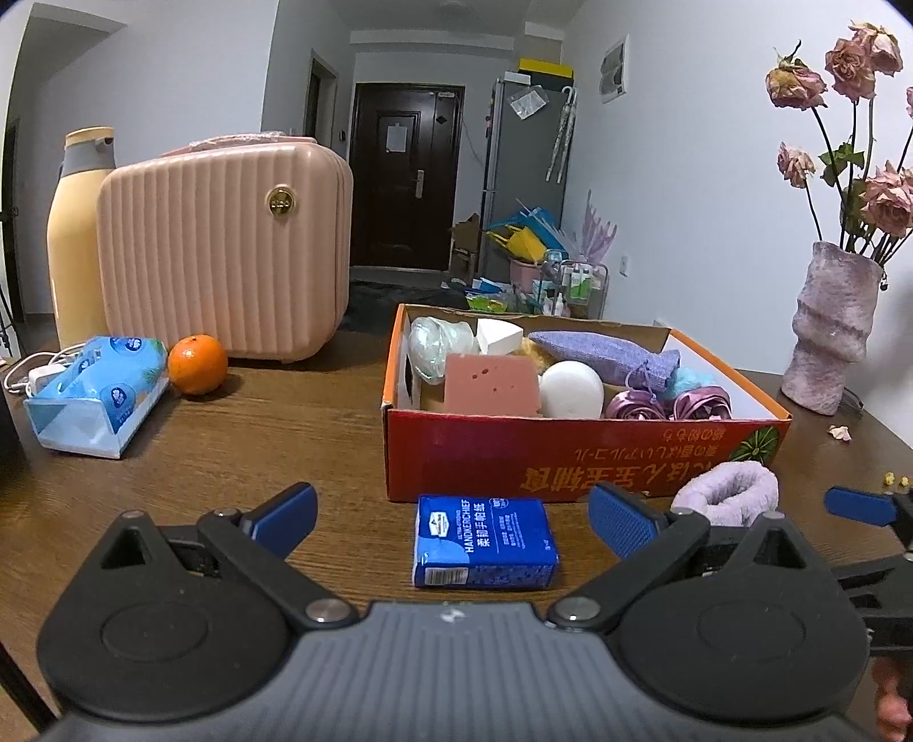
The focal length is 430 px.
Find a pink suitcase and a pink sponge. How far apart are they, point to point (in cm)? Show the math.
Pink suitcase: pixel (223, 238), depth ≈ 36.4 cm
Pink sponge: pixel (480, 384), depth ≈ 30.9 cm
Gap in the image plane ≈ 28.8 cm
Depth gap = 36.4 - 30.9 = 5.5 cm
Distance = √(gap in the image plane² + depth gap²) = √(28.8² + 5.5²) = 29.3 cm
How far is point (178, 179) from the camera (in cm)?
33.1
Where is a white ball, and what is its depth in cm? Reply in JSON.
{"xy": [572, 392], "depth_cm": 34.0}
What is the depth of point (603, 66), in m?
1.755
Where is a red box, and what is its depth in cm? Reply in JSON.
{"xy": [435, 452], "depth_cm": 25.2}
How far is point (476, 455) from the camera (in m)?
0.255
